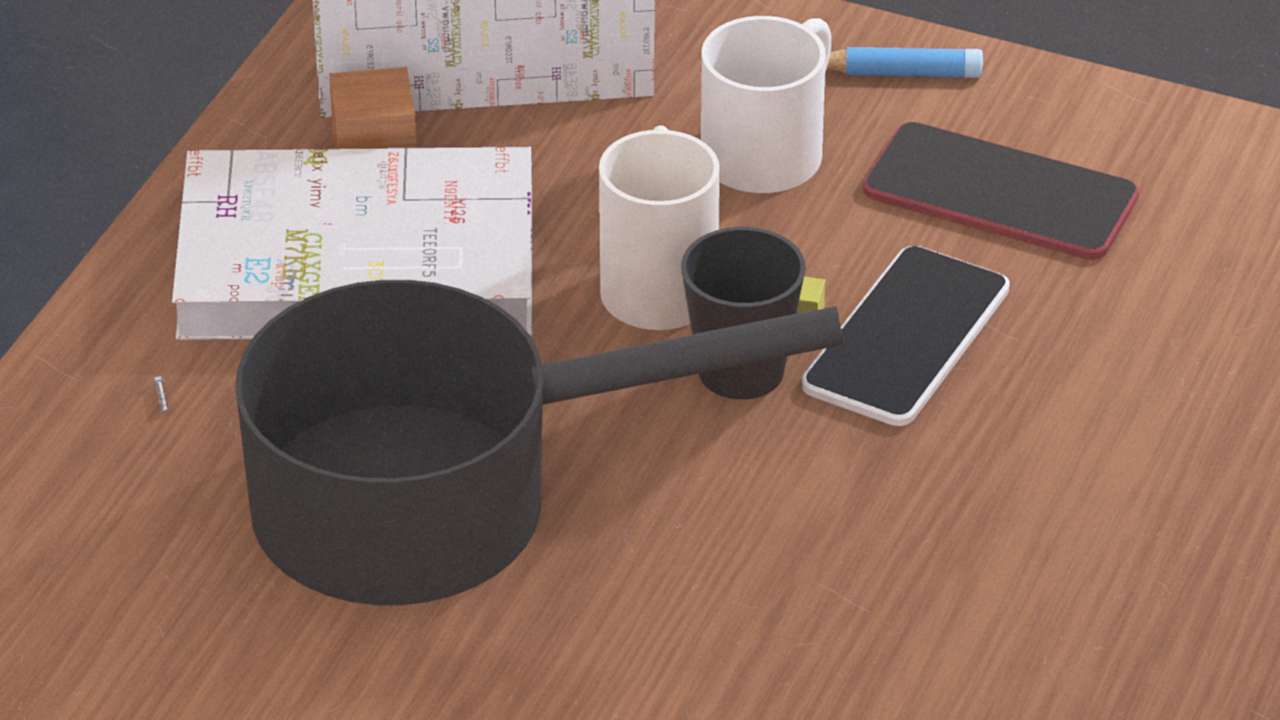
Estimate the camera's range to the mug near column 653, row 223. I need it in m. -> 2.48
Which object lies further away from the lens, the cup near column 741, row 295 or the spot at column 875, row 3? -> spot at column 875, row 3
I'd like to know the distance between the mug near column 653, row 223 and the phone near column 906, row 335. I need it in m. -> 0.17
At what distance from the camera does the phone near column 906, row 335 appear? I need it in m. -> 2.52
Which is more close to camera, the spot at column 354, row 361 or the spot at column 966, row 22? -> spot at column 354, row 361
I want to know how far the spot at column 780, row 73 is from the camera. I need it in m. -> 2.66
